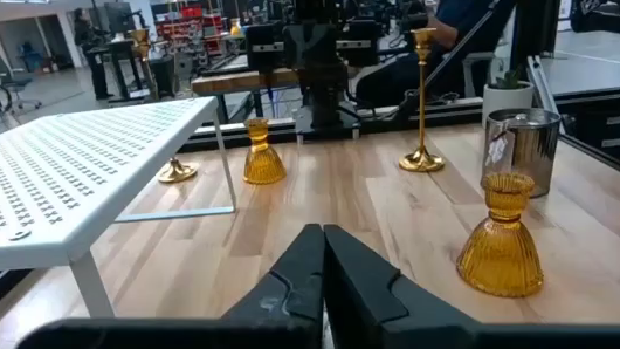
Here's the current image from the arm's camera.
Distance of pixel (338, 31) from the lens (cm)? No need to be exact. The distance between the lens and pixel (338, 31) is 55 cm.
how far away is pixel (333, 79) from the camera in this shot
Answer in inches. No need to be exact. Pixel (333, 79) is at a depth of 27 in.
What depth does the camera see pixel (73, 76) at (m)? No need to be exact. Looking through the camera, pixel (73, 76) is about 3.96 m away.
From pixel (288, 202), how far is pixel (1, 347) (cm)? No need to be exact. The direct distance between pixel (288, 202) and pixel (1, 347) works out to 35 cm.
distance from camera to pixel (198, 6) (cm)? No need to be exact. The distance from the camera to pixel (198, 6) is 383 cm.
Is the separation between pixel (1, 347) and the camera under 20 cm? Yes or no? No.
